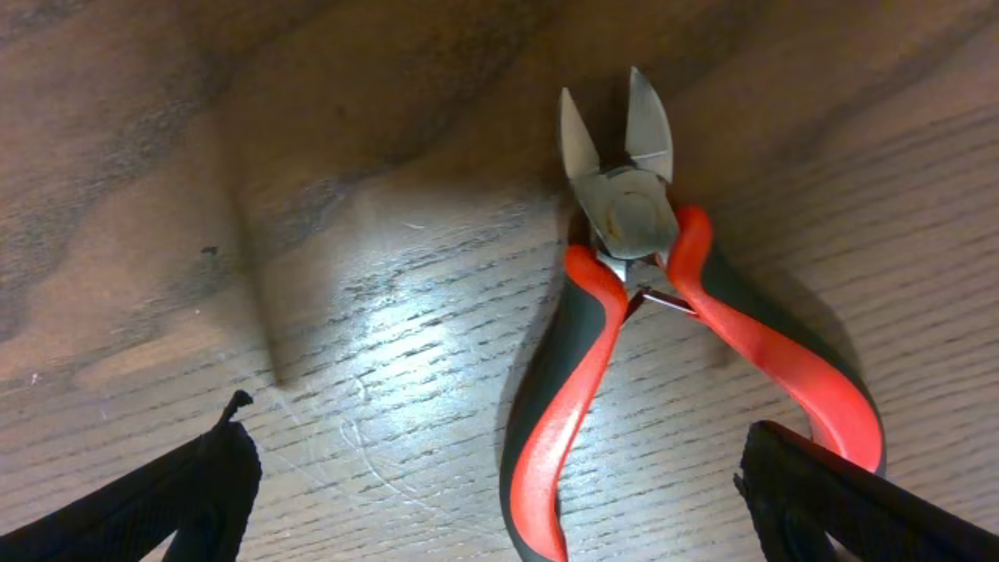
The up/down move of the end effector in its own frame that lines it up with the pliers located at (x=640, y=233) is 0.043 m up.
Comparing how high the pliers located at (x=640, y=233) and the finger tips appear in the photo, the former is higher.
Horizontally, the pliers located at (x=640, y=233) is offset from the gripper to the right.
